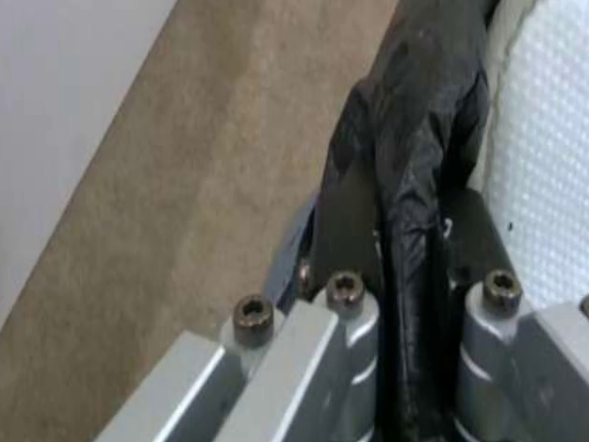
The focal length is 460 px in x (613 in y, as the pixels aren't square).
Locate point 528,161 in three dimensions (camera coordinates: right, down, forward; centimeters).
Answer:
(7.5, -1.4, 14.1)

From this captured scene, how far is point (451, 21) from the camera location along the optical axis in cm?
12.2

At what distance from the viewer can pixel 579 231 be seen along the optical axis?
0.15 metres

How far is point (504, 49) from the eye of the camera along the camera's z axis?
0.431ft

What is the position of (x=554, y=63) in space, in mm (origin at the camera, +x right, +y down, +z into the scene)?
(81, -37, 133)

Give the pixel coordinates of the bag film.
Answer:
[408, 154]

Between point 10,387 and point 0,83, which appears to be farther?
point 10,387

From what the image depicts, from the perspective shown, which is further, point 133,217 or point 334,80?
point 334,80

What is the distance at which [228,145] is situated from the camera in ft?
2.39

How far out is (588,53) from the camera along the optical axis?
13.3 centimetres

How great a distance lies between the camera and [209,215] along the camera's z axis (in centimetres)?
67.0

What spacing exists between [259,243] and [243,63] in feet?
0.90

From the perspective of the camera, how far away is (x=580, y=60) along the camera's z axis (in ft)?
0.44

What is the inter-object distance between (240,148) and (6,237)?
1.078 ft

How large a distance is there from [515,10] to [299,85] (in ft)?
2.34

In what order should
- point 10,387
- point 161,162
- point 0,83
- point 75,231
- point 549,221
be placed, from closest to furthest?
point 549,221, point 0,83, point 10,387, point 75,231, point 161,162

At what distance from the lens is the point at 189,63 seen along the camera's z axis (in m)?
0.78

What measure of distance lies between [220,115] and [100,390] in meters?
0.35
